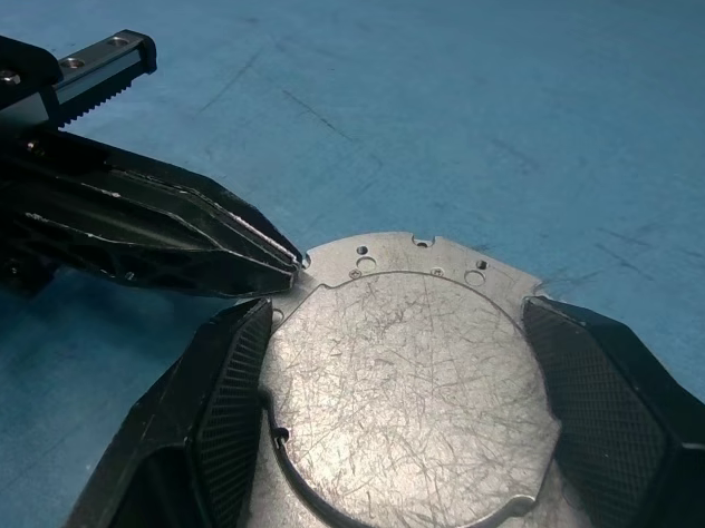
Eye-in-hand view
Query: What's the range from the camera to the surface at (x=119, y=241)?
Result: 102 mm.
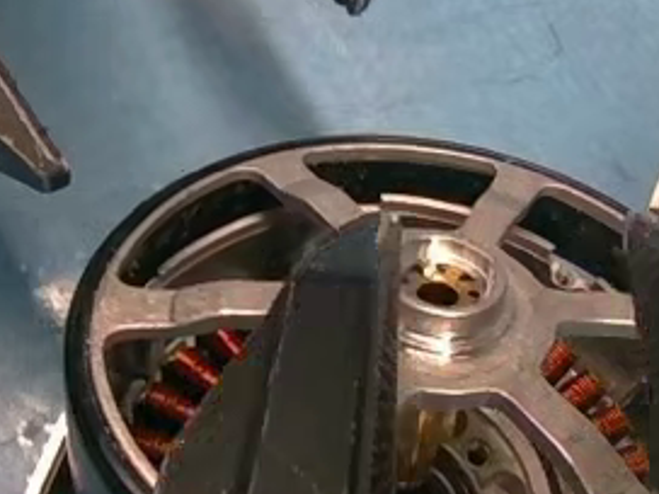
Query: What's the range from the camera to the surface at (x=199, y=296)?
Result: 121 mm.
